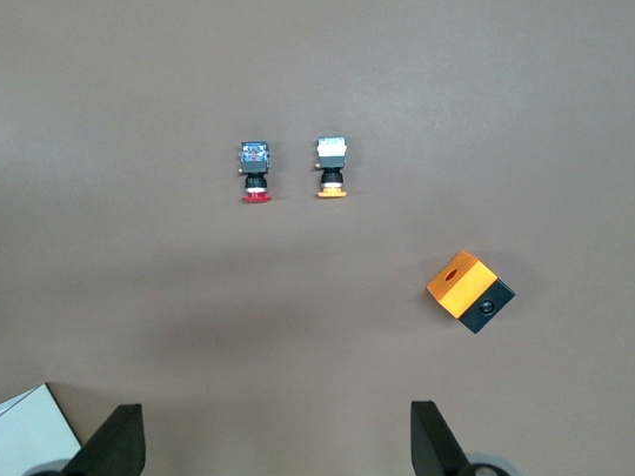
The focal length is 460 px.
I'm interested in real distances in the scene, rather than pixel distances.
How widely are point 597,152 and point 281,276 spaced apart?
45.2 centimetres

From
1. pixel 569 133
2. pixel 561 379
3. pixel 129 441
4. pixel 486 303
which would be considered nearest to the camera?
pixel 129 441

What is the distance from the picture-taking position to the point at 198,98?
0.605 metres

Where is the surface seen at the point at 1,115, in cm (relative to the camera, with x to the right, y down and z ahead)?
(-43.6, -16.9, 61.6)

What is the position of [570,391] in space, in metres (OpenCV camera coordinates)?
(0.365, 0.222, 0.655)

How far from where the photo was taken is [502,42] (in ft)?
1.917

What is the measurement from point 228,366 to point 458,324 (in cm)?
33.6

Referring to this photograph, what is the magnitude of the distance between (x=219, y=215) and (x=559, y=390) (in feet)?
1.793

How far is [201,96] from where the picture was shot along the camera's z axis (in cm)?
60.5

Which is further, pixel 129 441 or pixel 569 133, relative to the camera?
pixel 569 133

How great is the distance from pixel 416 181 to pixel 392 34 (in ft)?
0.626

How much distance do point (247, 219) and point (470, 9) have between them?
0.395m

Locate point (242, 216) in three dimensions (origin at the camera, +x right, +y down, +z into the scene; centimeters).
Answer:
(-10.3, -2.9, 62.9)

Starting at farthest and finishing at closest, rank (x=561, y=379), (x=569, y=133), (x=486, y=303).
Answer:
(x=561, y=379)
(x=569, y=133)
(x=486, y=303)

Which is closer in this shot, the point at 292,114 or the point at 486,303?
the point at 486,303

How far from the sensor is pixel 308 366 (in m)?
0.660

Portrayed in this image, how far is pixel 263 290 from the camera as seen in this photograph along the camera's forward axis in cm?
64.4

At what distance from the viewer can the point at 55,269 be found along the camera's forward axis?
647 millimetres

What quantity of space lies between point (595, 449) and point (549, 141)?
456 millimetres

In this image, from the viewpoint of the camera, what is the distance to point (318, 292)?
642mm

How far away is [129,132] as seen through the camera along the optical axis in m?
0.615

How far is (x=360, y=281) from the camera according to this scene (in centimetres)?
63.8
